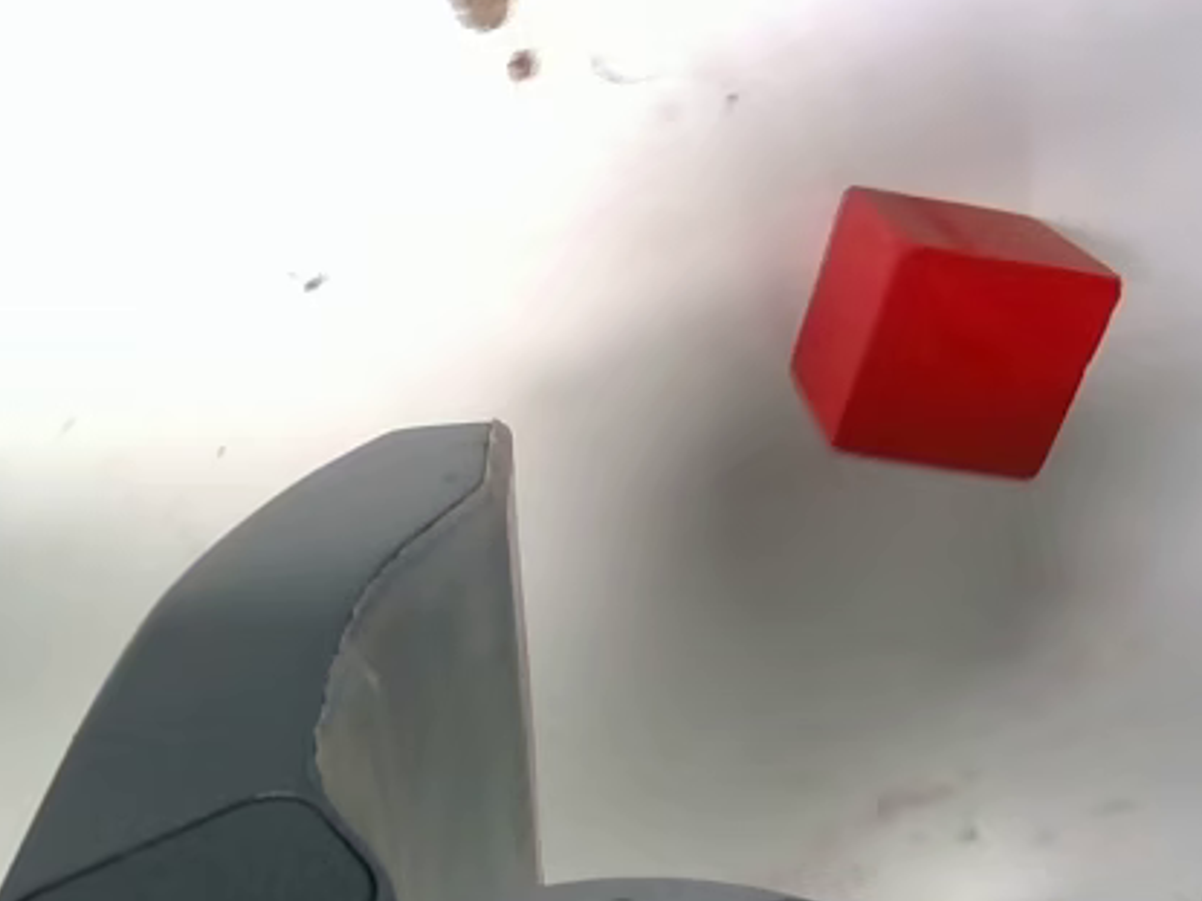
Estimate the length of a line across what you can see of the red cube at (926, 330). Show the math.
Actual span ≈ 5.1 cm
Endpoints: (815, 296), (1080, 378)
Span in the image = √((1080 - 815)² + (378 - 296)²) = 277 px
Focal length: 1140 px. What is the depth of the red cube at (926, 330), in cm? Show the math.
Depth = focal length · actual span / span in the image = 1140 · 5.1 / 277 = 21.0 cm
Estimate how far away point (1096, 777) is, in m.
0.298
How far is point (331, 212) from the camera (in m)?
0.226
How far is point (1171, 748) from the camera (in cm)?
29.3
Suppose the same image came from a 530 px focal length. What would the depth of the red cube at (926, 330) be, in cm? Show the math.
Depth = focal length · actual span / span in the image = 530 · 5.1 / 277 = 9.8 cm
